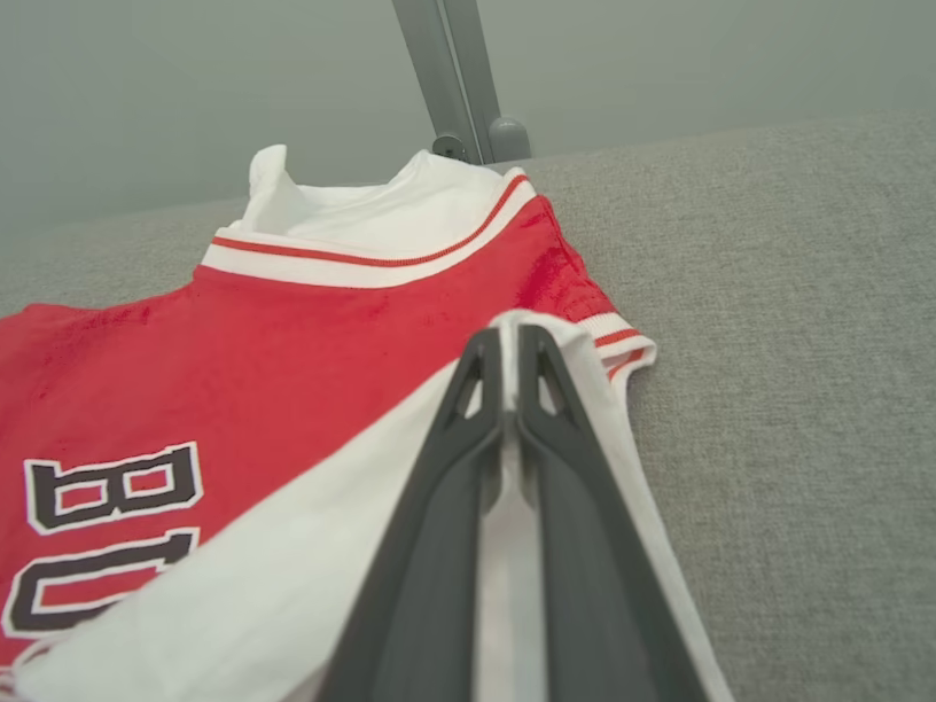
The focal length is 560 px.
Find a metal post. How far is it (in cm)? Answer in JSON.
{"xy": [433, 16], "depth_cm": 45.4}
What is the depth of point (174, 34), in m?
0.482
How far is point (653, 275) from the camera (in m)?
0.199
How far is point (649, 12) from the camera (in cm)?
43.0
